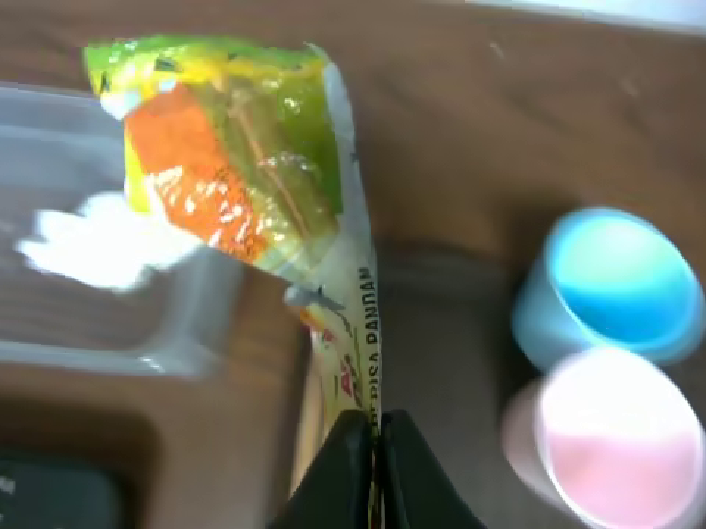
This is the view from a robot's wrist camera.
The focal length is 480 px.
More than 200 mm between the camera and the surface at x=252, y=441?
yes
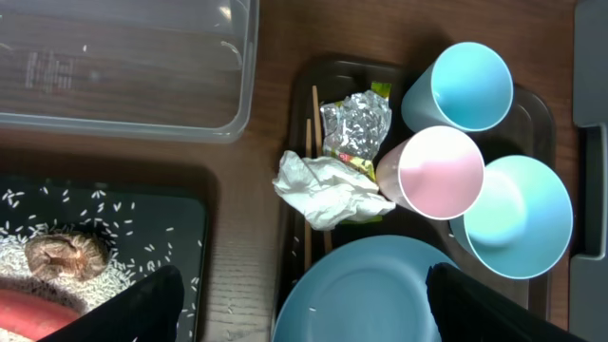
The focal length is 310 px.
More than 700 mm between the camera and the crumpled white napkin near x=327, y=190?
no
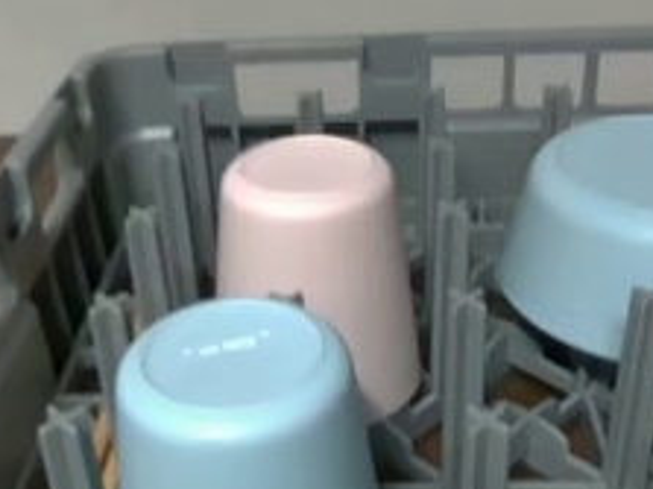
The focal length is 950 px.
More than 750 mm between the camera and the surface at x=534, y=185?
no
